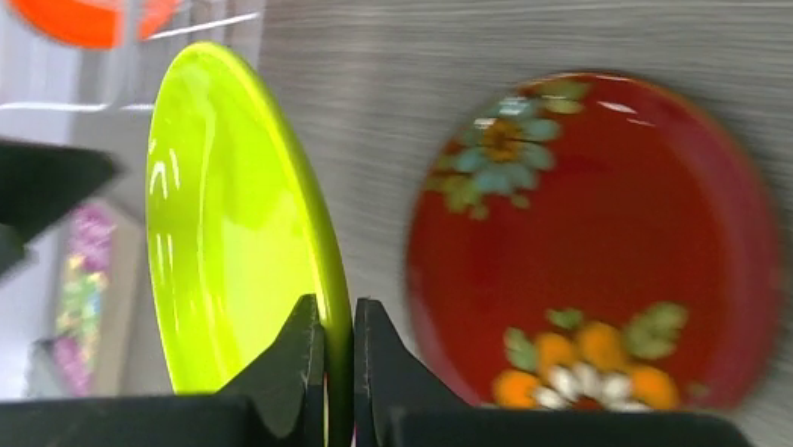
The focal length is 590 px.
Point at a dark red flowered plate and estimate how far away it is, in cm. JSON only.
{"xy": [593, 253], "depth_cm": 23.1}
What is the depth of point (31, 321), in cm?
79.4
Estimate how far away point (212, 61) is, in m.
0.17
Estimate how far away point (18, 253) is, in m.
0.17
